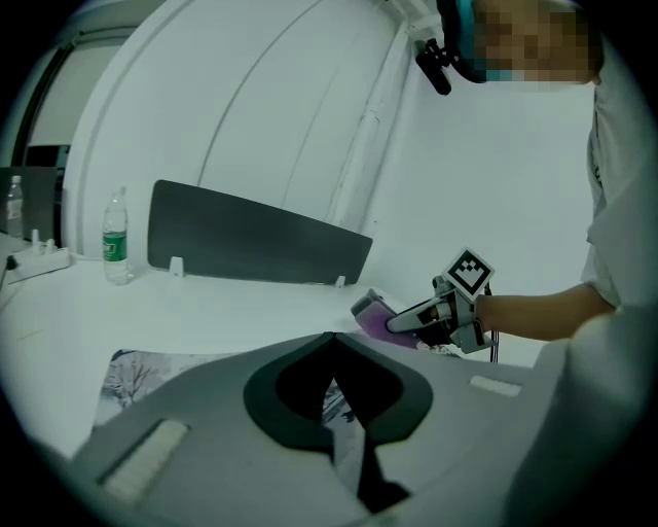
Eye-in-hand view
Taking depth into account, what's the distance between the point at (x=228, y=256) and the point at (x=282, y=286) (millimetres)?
204
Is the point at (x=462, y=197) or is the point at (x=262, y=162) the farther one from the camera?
point at (x=462, y=197)
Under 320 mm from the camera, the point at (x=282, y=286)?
No.
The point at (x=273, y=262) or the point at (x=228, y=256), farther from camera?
point at (x=273, y=262)
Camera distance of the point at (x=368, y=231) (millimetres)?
733
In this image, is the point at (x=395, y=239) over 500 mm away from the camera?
Yes.
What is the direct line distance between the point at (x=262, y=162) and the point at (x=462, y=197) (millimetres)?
873
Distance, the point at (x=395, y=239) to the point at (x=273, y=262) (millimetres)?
658
